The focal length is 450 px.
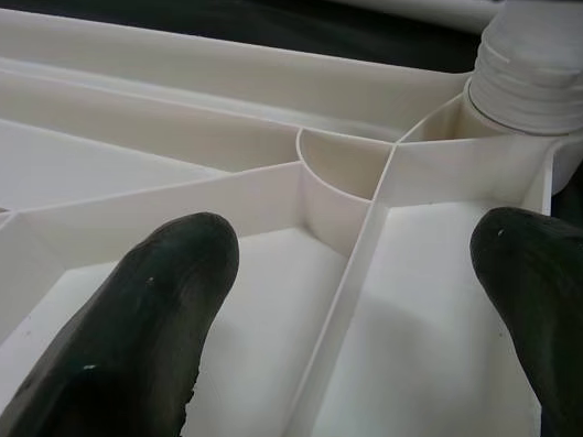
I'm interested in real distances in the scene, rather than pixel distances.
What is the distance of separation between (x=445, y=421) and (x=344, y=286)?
0.153 ft

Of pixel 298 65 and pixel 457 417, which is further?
pixel 298 65

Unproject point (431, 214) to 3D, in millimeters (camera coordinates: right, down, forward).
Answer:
(54, -2, 170)

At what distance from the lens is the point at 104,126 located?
229 mm

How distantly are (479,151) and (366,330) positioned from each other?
8.0 cm

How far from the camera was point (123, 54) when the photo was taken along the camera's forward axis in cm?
24.6

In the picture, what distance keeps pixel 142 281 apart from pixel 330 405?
3.14 inches

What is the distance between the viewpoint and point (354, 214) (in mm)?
164

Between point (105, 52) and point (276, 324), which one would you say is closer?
point (276, 324)

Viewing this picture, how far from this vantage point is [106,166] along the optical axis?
0.715ft

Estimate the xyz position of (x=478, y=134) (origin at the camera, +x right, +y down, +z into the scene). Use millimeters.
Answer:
(76, -34, 175)

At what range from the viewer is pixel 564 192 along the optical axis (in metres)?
0.189

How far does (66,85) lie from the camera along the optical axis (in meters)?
0.227

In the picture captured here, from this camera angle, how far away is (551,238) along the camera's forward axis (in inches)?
2.85

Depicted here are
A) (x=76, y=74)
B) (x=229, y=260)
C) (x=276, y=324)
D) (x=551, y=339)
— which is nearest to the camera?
(x=551, y=339)

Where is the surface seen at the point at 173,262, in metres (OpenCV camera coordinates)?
(-0.019, 0.007, 0.075)

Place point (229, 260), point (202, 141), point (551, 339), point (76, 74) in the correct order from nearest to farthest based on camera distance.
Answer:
point (551, 339) < point (229, 260) < point (202, 141) < point (76, 74)

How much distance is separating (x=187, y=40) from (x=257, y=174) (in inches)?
3.89

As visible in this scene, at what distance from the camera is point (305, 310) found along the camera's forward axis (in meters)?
0.153

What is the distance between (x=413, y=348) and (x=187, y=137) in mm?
138

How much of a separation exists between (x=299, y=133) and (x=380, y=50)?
0.132 metres

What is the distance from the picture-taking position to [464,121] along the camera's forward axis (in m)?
0.180

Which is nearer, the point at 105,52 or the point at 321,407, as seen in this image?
the point at 321,407
